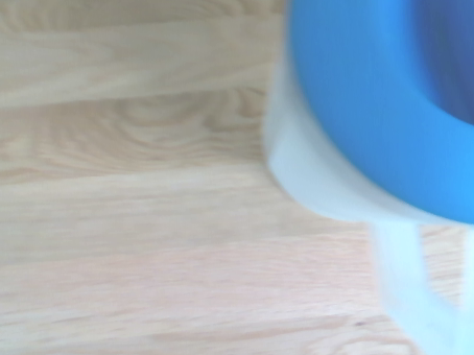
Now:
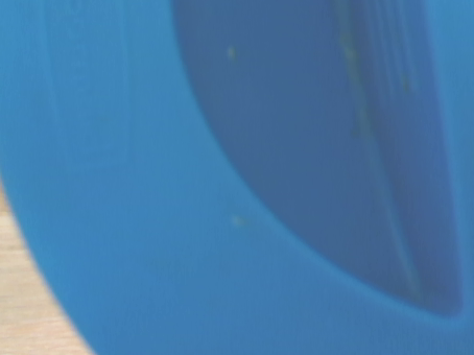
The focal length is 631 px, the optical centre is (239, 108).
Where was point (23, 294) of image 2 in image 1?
[146, 233]
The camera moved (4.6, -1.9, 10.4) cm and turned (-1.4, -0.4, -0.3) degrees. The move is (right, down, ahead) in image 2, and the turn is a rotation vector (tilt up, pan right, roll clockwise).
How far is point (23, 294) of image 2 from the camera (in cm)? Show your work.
In image 1: (146, 233)
Lens distortion: small
Corrected for the turn = (146, 233) rotated by (1.4, 0.4, 0.3) degrees = (150, 216)
Parallax in x = 150 - 23 = 127 px
Pixels from centre = 150 - 239 = -89 px
Depth = (focal length · move right - pixels from centre · move ahead) / parallax = (631 · 4.6 - (-89) · 10.4) / 127 = (2902.6 - (-925.6)) / 127 = 3828.2 / 127 = 30.1 cm
